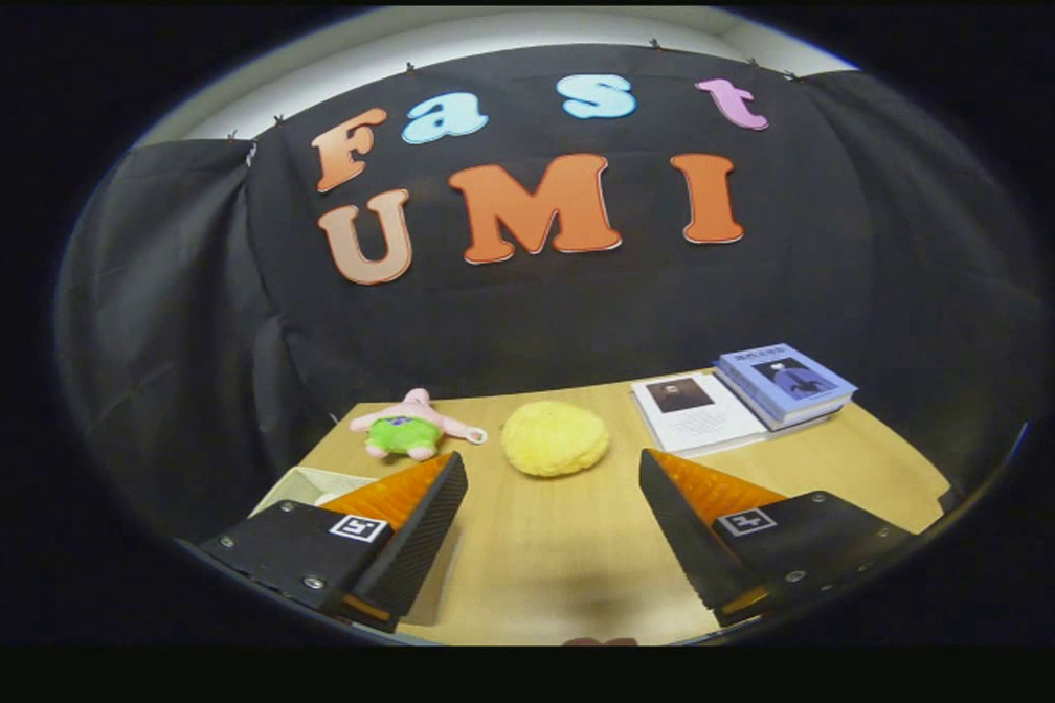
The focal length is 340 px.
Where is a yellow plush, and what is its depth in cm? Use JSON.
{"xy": [557, 437], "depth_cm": 44.5}
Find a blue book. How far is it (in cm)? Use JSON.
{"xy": [794, 387], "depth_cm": 48.0}
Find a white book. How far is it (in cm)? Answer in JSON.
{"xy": [701, 422], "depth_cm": 53.4}
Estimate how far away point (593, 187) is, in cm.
64.7
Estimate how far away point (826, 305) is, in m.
0.697
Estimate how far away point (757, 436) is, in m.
0.468
